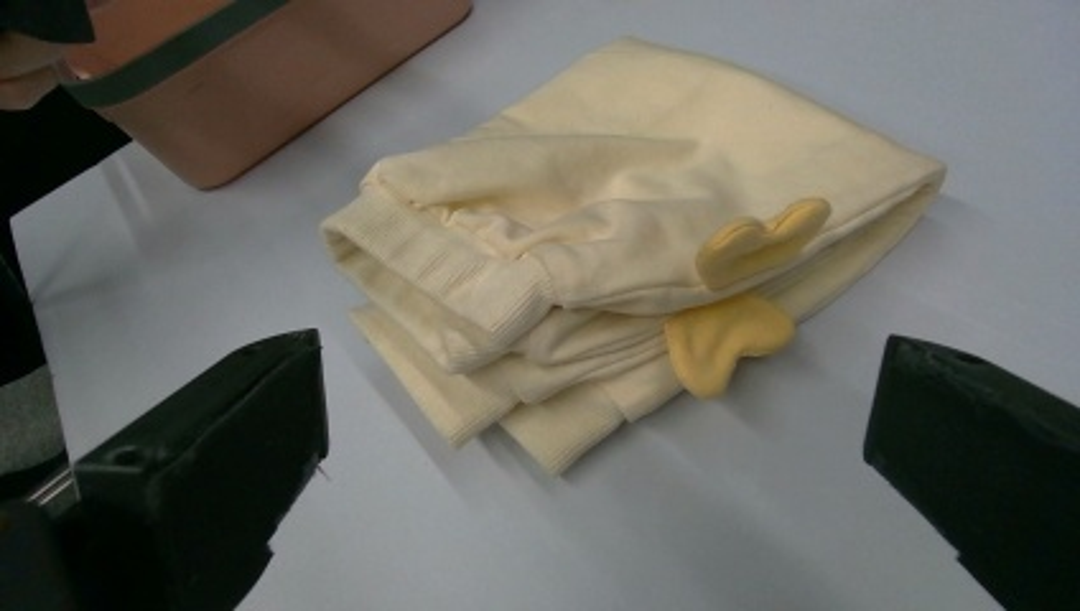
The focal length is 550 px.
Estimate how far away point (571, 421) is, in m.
0.20
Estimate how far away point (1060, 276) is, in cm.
18.9
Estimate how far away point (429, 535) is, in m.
0.20
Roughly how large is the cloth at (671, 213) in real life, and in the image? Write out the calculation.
Real span ≈ 19.8 cm
Opposite edges: (388, 359), (850, 122)
Apparent span = √((850 - 388)² + (359 - 122)²) = 519 px
